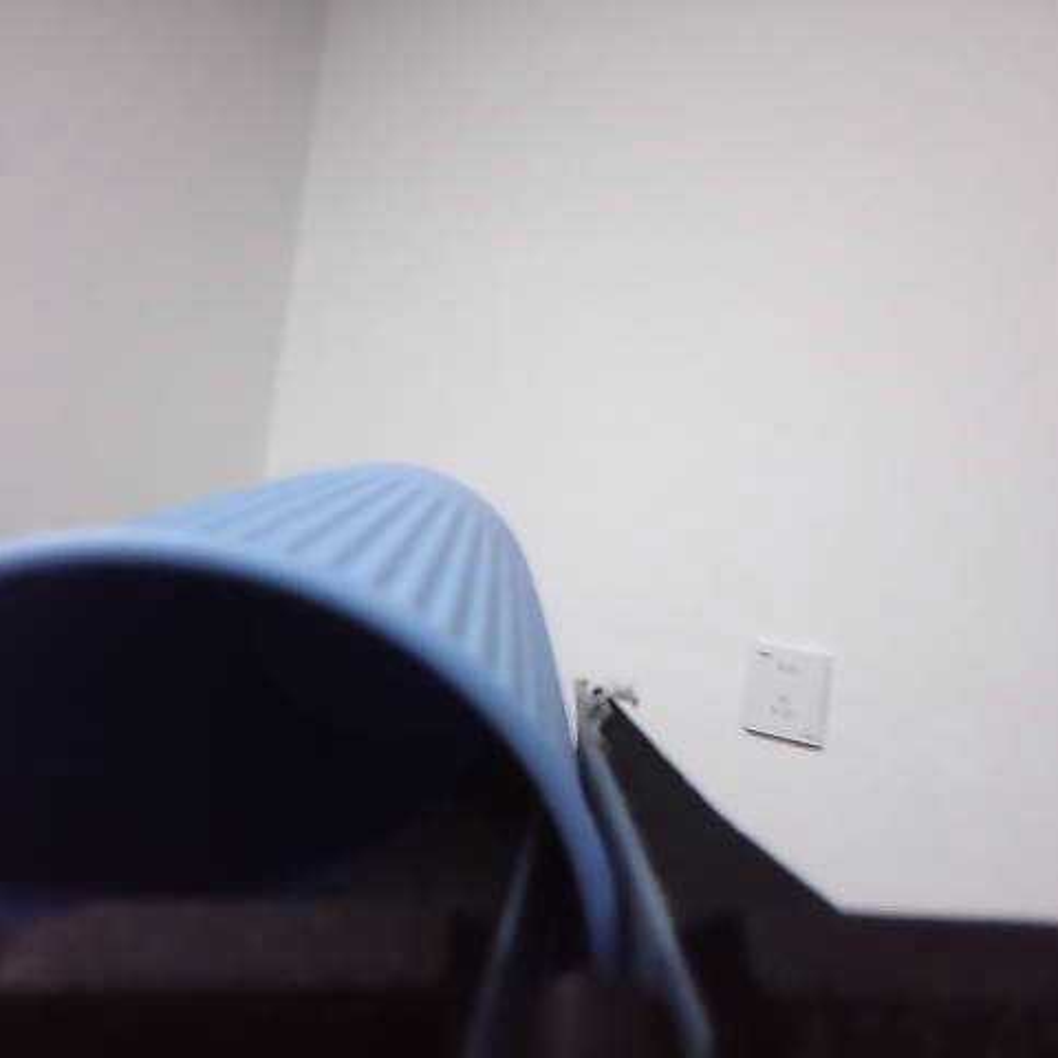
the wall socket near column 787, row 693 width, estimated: 3.4 in
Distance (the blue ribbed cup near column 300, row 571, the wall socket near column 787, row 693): 36.4 in
